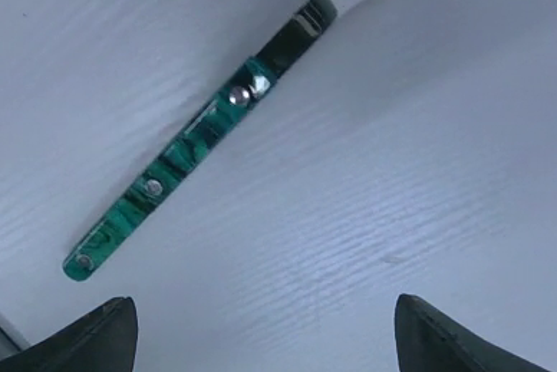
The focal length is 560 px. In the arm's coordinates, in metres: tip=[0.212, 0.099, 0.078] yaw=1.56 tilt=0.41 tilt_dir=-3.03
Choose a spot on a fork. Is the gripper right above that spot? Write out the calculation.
Fork: pixel (181, 163)
Spot straight below the gripper: (275, 208)
Gap right in the image: about -0.032 m
Gap up in the image: about 0.022 m
Image right, in the arm's axes = (cos(yaw), sin(yaw)) = (cos(1.56), sin(1.56)) = (0.011, 1.000)
Image up, in the arm's axes = (-sin(yaw), cos(yaw)) = (-1.000, 0.011)
Move = gap right * image right + gap up * image up = -0.032 * (0.011, 1.000) + 0.022 * (-1.000, 0.011) = (-0.022, -0.032) m
New position = tip + move = (0.212, 0.099) + (-0.022, -0.032) = (0.190, 0.067) m
Length of the move = sqrt((-0.022)^2 + (-0.032)^2) = 0.039 m
Lined up (within 0.02 m)? 0.039 >= 0.02, so no
